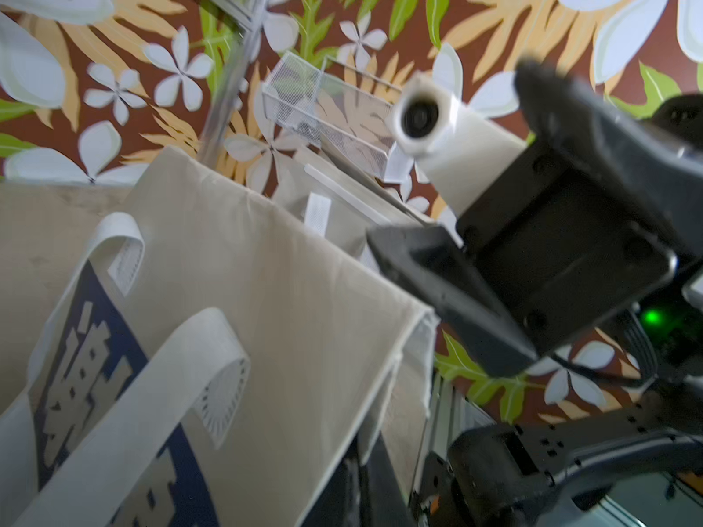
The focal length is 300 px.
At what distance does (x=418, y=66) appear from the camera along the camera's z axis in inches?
21.11

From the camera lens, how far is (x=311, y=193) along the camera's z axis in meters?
0.344

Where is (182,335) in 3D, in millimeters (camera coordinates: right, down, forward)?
(-58, 23, 103)

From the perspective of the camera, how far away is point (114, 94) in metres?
0.539

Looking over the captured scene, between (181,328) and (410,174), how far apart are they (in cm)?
53.8

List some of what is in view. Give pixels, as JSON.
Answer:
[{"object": "tote bag", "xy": [261, 297]}]

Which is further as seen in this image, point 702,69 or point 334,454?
point 702,69

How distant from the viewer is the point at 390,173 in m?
0.490

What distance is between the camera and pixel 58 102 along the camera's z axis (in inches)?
19.06

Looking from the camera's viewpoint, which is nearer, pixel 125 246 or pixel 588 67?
pixel 125 246

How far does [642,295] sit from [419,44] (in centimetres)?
57.8

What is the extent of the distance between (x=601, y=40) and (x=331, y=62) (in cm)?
45.7

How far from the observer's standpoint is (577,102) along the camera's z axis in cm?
5.9

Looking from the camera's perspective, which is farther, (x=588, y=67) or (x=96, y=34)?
(x=96, y=34)

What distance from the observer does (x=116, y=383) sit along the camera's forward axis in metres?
0.129

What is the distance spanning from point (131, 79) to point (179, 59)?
0.329 ft

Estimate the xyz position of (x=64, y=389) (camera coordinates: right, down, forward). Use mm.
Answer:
(-138, 57, 148)

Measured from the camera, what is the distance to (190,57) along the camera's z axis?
605 millimetres
